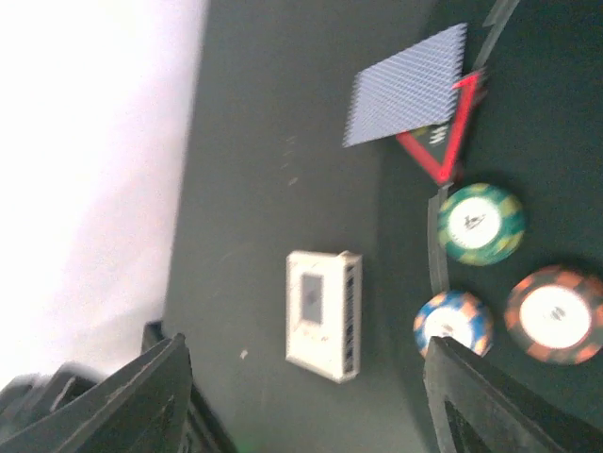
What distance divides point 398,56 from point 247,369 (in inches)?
13.17

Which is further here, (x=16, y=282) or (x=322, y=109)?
(x=16, y=282)

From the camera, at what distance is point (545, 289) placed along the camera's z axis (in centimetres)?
16.9

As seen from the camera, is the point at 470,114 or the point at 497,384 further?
the point at 470,114

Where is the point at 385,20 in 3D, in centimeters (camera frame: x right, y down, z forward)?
(6.4, -15.0, 26.4)

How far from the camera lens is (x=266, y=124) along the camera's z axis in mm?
385

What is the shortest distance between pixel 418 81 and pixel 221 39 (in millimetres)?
335

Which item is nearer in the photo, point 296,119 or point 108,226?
point 296,119

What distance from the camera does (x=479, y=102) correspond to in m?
0.208

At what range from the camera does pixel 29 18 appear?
0.465 m

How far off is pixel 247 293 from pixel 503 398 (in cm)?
35.9

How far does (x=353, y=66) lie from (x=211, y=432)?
443 millimetres

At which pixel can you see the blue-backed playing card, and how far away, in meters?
(405, 85), 0.239 meters

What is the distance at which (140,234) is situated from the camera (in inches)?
24.83

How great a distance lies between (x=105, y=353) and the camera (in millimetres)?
659

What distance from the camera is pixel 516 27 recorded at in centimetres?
19.4

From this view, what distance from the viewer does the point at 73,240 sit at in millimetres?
573

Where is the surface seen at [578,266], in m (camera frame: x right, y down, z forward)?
(0.131, 0.018, 0.170)
